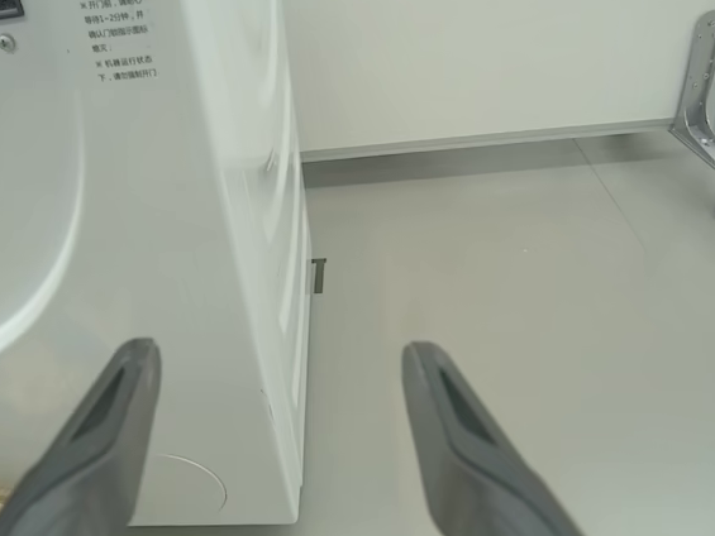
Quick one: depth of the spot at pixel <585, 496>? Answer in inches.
22.1 inches
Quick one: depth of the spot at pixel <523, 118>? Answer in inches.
38.4 inches
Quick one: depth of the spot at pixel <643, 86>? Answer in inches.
38.0 inches
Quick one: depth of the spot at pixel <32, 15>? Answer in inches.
10.7 inches
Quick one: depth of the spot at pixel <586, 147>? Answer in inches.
42.8 inches
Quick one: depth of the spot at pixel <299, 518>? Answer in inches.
21.4 inches
